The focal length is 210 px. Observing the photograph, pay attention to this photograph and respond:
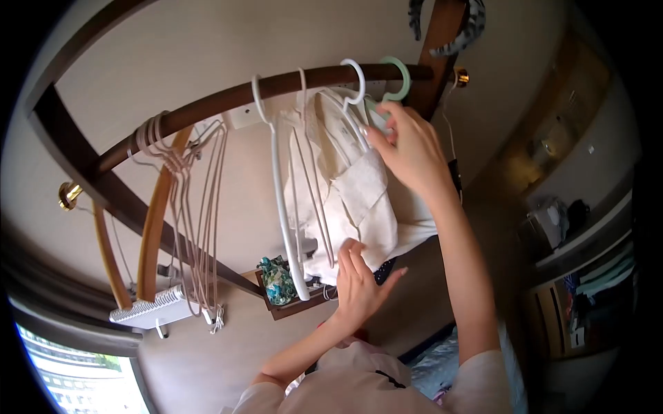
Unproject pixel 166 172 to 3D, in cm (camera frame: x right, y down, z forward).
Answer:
(-23.2, -5.8, 25.0)

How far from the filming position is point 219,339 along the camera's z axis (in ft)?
3.90

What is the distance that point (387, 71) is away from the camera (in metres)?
0.25

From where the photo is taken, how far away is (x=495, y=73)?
1472 mm

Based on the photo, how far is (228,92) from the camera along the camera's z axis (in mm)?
195

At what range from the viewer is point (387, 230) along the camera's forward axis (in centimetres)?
32.2

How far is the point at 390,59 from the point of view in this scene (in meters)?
0.25

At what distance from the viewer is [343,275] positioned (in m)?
0.34

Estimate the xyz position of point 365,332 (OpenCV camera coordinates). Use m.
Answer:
(0.290, 0.824, 1.275)

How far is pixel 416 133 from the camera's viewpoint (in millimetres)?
204

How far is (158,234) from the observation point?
217 mm
